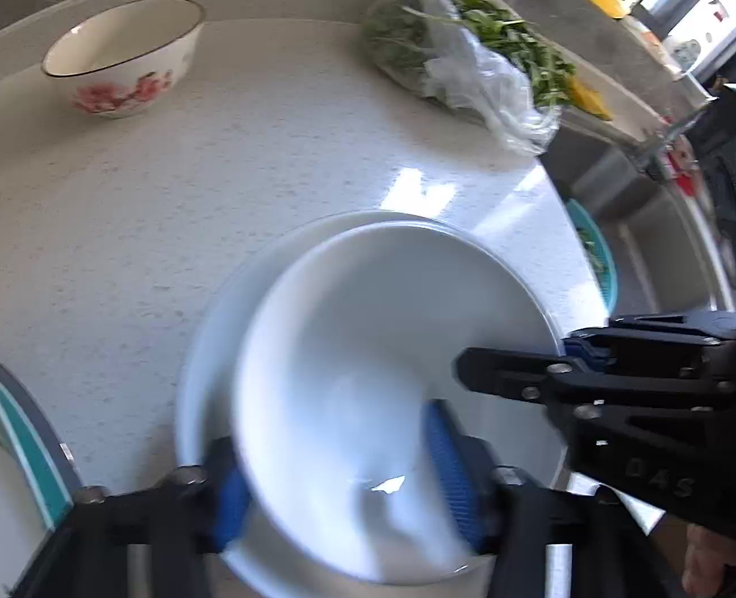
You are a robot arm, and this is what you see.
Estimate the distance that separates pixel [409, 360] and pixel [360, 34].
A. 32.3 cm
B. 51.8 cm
A
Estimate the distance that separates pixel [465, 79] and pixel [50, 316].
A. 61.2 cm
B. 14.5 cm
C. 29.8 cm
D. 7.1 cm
C
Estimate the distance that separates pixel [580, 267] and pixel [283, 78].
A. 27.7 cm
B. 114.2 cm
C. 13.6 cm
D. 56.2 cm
A
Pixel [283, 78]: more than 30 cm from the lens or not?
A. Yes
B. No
B
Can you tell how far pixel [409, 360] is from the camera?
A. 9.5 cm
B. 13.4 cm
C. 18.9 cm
B
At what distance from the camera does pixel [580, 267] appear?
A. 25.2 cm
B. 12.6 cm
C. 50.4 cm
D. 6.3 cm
A
